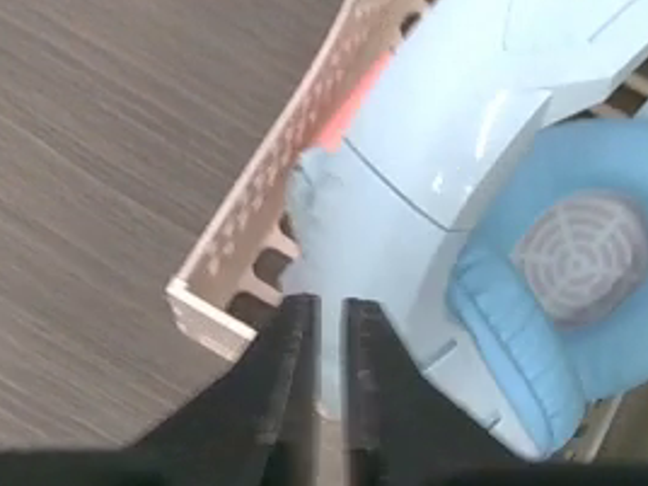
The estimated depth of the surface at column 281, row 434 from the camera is 9.0 centimetres.
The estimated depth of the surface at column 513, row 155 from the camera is 20.5 centimetres.
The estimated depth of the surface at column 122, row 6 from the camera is 46.4 centimetres.
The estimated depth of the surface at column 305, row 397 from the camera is 10.1 centimetres.
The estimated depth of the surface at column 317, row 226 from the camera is 22.4 centimetres.
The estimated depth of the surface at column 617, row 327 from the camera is 28.8 centimetres.
